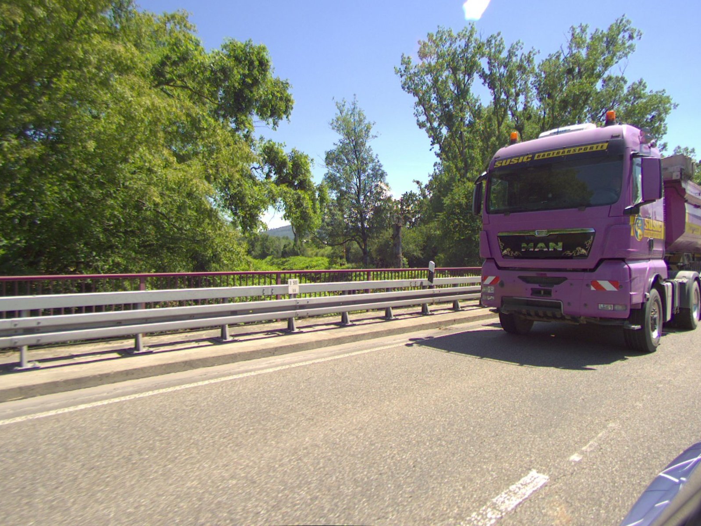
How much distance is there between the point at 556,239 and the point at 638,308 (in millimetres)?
1580

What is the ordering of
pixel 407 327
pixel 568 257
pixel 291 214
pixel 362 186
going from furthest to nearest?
1. pixel 362 186
2. pixel 291 214
3. pixel 407 327
4. pixel 568 257

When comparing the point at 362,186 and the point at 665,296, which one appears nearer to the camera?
the point at 665,296

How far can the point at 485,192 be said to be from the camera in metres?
8.53

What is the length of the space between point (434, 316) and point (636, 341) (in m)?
3.72

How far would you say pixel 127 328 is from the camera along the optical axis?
5509 mm

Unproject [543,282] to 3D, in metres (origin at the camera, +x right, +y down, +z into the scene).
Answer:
(3.25, 0.32, 7.55)

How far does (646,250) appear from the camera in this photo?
23.1 ft

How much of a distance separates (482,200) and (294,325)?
4.26m

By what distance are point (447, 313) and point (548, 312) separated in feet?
9.75

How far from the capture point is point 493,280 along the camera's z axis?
825cm

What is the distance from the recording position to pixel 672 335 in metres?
8.83

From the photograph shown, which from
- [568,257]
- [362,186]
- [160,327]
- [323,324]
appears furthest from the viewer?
[362,186]

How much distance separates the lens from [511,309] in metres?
8.36

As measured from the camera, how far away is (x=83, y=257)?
9.04 m

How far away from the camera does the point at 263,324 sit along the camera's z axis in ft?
26.7

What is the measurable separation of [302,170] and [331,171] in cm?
4228

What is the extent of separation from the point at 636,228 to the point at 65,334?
793 cm

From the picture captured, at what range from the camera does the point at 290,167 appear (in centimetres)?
1676

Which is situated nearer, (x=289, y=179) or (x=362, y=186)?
(x=289, y=179)

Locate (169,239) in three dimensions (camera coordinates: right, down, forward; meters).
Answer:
(-4.86, -0.60, 11.40)

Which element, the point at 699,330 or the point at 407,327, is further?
the point at 699,330

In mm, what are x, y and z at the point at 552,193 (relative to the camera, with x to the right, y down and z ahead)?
(4000, -1338, 8891)
